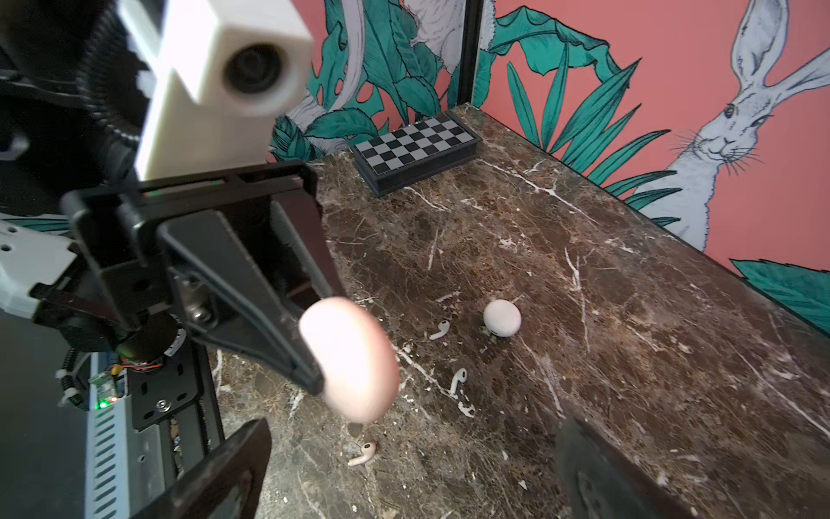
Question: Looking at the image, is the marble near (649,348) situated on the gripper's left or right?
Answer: Right

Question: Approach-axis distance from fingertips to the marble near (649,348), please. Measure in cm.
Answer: About 23.1 centimeters

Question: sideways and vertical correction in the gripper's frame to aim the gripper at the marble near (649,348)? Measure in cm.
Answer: Right: 31.7 centimeters, down: 17.1 centimeters

